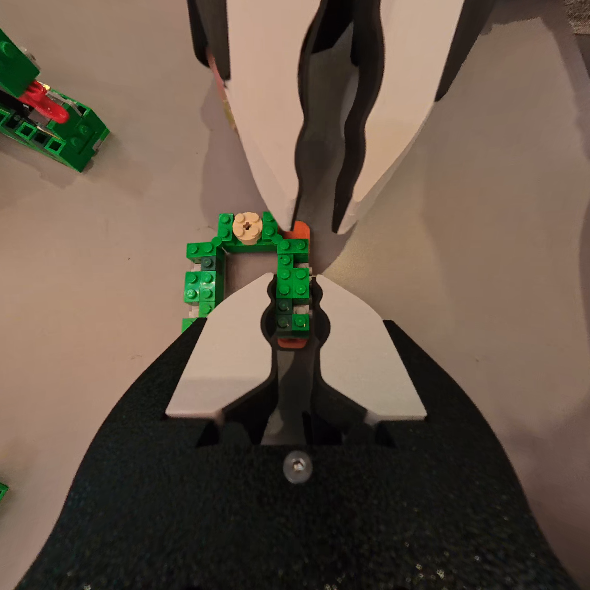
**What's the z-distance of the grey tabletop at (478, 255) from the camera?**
roughly 15.8 cm

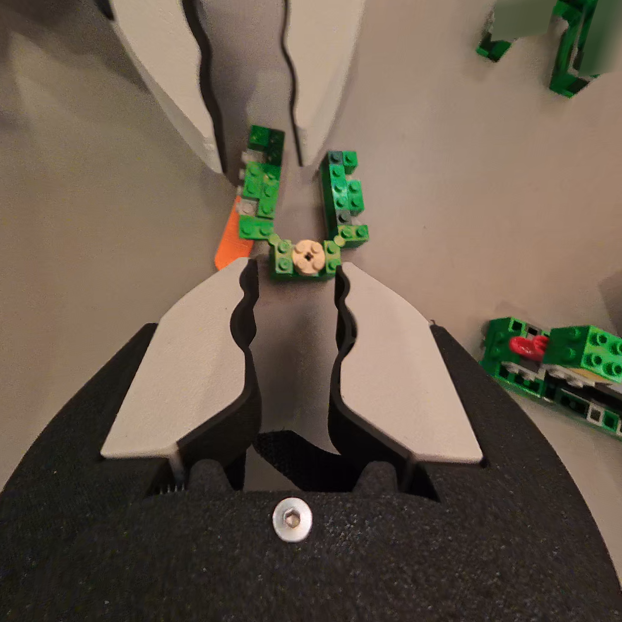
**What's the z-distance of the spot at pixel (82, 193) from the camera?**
roughly 16.0 cm

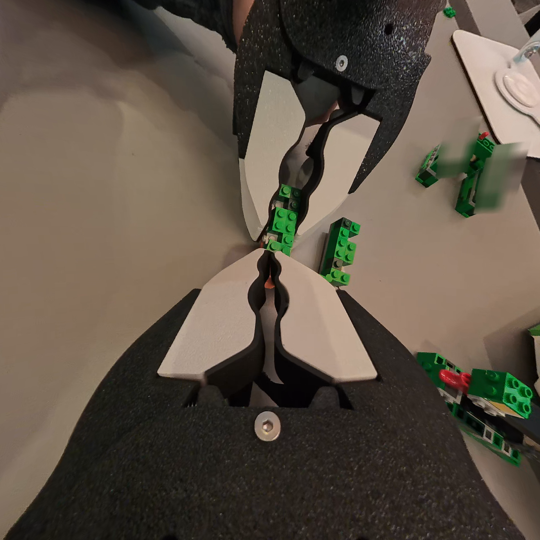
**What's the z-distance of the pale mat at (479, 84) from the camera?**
roughly 31.2 cm

